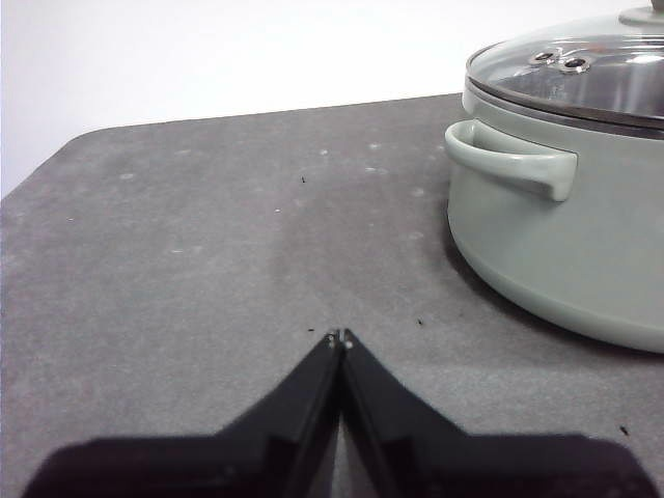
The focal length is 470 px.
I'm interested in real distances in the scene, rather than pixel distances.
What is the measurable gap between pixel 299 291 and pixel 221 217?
5.90 inches

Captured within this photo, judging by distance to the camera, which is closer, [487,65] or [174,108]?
[487,65]

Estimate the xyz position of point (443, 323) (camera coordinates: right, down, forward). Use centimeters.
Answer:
(6.8, 4.8, 30.9)

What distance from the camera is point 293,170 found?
0.541m

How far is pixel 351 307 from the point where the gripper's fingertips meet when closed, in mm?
197

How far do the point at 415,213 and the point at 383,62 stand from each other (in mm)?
400

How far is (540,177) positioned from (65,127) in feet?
2.384

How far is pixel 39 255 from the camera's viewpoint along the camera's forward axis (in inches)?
16.58

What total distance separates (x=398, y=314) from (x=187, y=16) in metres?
0.572

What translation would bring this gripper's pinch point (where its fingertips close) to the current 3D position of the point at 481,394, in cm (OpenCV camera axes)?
(7.8, 5.3, 12.6)

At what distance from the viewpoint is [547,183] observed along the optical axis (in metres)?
0.231

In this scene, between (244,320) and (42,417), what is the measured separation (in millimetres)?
127

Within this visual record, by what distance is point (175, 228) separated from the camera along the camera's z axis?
44.4cm

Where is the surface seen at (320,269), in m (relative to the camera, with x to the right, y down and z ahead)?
(-0.016, 0.015, 0.371)

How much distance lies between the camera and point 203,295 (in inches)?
13.92

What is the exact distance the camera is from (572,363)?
0.272m

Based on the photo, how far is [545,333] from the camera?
29.3 cm

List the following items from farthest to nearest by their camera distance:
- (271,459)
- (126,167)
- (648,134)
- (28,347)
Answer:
(126,167) > (28,347) > (648,134) > (271,459)

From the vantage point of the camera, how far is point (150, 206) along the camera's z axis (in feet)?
1.600

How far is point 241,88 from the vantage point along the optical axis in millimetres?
727

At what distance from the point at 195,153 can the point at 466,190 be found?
0.425 m

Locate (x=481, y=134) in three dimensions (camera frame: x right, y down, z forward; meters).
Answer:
(0.081, -0.066, 0.269)

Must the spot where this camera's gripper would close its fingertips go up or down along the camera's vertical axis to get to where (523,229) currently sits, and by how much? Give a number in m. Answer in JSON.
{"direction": "up", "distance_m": 0.038}

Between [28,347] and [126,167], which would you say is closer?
[28,347]

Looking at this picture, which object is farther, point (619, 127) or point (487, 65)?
point (487, 65)

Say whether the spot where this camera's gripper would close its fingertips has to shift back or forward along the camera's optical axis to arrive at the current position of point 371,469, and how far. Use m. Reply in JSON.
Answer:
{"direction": "back", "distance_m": 0.051}

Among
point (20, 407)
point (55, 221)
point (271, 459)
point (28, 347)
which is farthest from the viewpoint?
point (55, 221)
